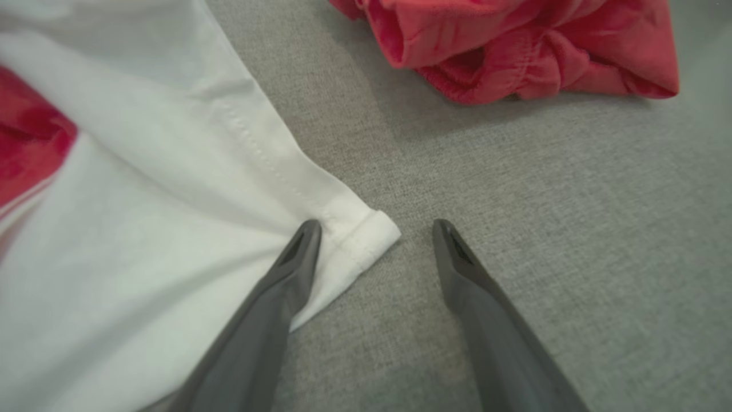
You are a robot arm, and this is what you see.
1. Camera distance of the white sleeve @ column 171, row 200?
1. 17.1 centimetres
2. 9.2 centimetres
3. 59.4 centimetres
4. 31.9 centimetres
2
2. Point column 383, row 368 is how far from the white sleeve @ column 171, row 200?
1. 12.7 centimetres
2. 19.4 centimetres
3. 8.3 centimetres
3
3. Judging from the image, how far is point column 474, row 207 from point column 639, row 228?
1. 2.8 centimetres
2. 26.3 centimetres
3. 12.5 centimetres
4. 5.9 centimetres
4
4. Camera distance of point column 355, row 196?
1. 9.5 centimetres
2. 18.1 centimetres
1
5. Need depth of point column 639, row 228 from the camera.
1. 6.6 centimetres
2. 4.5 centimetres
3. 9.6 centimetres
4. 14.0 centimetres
3
